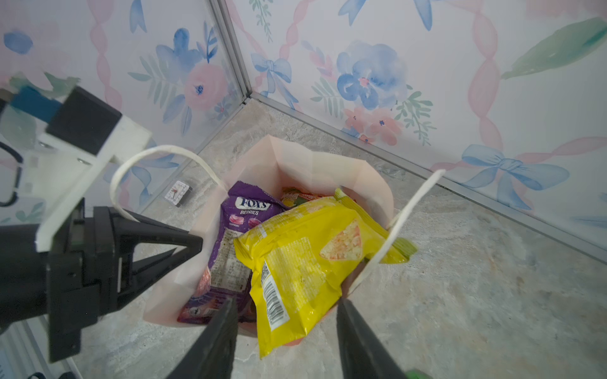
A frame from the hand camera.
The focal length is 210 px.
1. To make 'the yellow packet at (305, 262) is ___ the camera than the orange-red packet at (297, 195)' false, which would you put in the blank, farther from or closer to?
farther from
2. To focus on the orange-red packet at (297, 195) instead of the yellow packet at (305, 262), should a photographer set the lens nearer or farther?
farther
